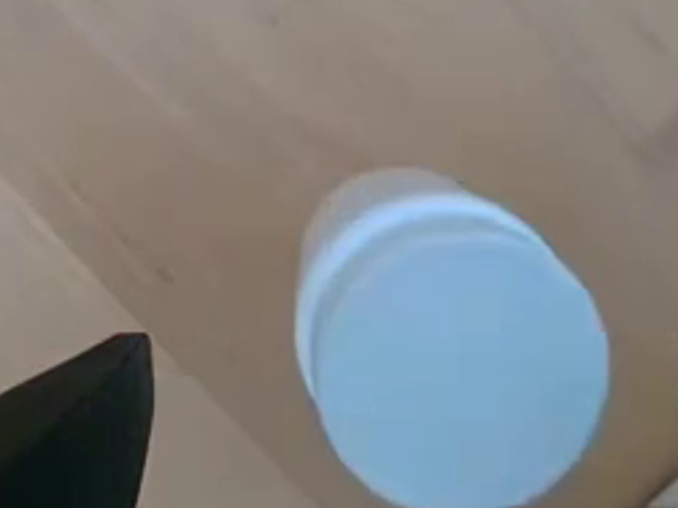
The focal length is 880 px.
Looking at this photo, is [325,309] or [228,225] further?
[228,225]

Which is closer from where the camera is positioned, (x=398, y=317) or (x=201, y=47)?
(x=398, y=317)

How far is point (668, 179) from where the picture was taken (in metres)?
0.169

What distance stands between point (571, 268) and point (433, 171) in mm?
34

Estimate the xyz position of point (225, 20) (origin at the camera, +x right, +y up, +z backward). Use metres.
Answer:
(-0.021, 0.044, -0.162)

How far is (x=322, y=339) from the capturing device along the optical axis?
98 mm

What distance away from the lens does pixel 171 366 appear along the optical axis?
17.4cm

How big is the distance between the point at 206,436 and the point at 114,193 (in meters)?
0.052

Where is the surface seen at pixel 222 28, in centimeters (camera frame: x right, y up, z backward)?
(-2.2, 4.3, -16.2)

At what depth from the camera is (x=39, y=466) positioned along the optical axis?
7.6cm

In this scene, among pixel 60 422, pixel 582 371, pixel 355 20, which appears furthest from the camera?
pixel 355 20

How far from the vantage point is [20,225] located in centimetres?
16.8

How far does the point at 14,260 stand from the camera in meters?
0.169

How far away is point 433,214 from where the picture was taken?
0.330ft

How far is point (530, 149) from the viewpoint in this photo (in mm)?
168

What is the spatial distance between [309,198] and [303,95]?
2.0cm

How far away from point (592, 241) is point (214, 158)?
0.076 m

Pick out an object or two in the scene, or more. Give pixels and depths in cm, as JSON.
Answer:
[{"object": "pill bottle", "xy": [449, 347], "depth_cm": 9.9}]
